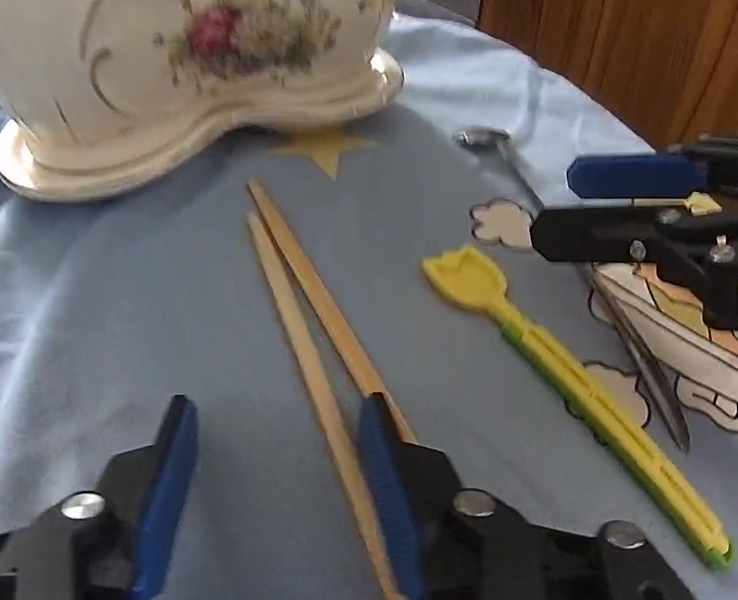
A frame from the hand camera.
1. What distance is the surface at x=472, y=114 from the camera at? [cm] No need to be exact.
About 25 centimeters.
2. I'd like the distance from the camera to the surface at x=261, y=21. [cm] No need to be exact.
About 15 centimeters.
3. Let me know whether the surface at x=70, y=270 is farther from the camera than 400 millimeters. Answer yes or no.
No.
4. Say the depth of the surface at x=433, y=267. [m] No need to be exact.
About 0.16 meters.
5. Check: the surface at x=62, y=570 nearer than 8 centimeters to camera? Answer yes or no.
Yes.
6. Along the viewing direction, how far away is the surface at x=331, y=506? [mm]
About 114 millimeters.
